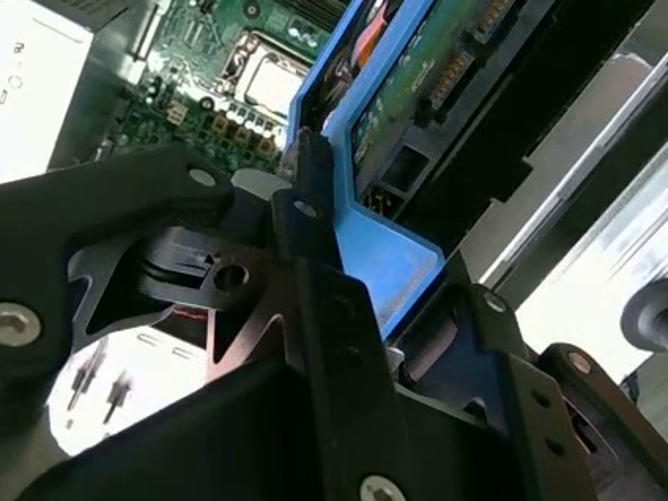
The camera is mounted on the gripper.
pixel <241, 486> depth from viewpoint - 0.066 m
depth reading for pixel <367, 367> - 0.081 m
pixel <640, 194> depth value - 0.505 m
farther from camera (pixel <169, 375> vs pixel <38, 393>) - pixel <169, 375>
